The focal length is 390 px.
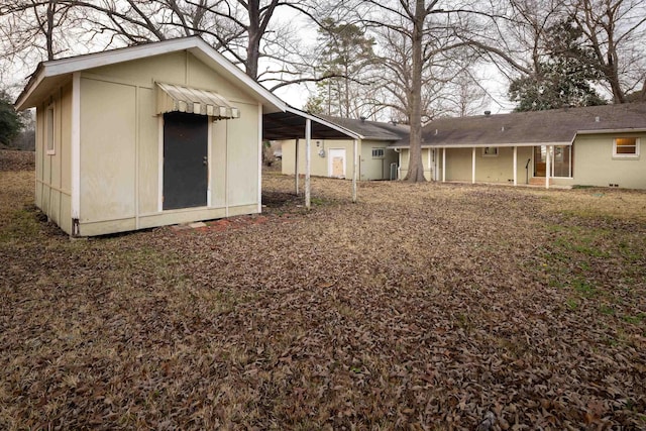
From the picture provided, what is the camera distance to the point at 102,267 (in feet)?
17.6

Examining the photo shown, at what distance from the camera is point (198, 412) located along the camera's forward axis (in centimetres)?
249

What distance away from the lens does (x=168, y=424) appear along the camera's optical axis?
2379 millimetres

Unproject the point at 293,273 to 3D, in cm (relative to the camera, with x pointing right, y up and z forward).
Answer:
(-40, -78, 530)

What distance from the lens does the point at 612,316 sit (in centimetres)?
398

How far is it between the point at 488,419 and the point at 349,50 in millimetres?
22024

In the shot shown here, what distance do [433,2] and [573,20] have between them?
11.6 meters

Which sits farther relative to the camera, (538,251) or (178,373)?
(538,251)

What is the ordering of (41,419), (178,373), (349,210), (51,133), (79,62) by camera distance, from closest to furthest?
(41,419), (178,373), (79,62), (51,133), (349,210)

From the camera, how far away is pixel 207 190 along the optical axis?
849 cm

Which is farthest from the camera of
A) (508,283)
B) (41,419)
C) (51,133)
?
(51,133)

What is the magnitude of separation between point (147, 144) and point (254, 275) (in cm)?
391

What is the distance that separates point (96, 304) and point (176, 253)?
207 cm

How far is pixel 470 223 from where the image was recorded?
9078mm

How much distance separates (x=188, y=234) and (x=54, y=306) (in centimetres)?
344

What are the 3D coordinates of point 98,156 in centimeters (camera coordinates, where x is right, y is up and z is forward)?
(-390, 102, 683)

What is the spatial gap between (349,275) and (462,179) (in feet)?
63.4

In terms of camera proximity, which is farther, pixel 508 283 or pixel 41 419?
pixel 508 283

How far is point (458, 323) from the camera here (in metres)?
3.80

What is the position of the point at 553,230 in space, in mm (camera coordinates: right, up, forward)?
(4867, -320, 8297)

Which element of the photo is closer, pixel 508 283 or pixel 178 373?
pixel 178 373

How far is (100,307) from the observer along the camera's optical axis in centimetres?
407

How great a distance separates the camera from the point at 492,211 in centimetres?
1097
